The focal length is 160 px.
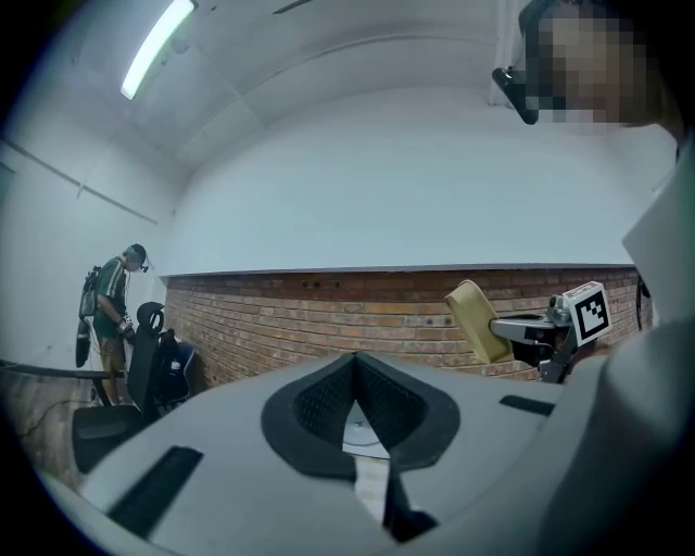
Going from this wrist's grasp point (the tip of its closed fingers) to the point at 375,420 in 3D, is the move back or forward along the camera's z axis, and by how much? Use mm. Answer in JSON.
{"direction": "back", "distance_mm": 29}

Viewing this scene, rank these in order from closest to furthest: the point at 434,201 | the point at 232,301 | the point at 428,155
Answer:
1. the point at 434,201
2. the point at 428,155
3. the point at 232,301

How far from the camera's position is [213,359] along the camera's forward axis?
0.987 metres

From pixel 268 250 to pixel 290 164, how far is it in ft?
2.209

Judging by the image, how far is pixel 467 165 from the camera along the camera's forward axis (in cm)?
65.9

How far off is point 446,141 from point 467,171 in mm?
263

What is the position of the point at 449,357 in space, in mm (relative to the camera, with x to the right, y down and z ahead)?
(452, 372, 627)

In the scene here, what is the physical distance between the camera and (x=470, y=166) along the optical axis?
25.69 inches

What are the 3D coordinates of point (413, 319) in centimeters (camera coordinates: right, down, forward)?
(29.7, 20.5, 71.3)

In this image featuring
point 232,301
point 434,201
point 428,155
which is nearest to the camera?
point 434,201

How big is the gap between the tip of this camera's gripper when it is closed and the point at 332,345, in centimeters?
74.1

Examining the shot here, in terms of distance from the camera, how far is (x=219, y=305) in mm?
1085

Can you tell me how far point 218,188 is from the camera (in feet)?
4.216

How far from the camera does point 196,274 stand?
42.49 inches

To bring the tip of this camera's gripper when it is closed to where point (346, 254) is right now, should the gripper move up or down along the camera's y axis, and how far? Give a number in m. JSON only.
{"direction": "up", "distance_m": 0.147}

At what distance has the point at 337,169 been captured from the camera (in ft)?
2.850

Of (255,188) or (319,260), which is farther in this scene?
(255,188)

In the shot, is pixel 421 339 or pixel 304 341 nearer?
pixel 421 339

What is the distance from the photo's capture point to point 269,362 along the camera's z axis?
0.852 meters

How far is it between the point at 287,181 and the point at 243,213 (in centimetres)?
39.4

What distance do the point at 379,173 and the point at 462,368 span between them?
1.047 meters

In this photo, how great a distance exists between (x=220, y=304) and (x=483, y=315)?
1504mm

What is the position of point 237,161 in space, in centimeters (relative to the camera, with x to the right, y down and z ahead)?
(-117.3, -120.6, 132.1)

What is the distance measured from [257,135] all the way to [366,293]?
208.5cm

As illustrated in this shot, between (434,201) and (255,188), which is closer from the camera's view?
(434,201)

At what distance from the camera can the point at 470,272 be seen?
0.684 meters

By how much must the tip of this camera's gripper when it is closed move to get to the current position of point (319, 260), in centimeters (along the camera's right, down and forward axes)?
(-14.3, -12.6, 64.5)
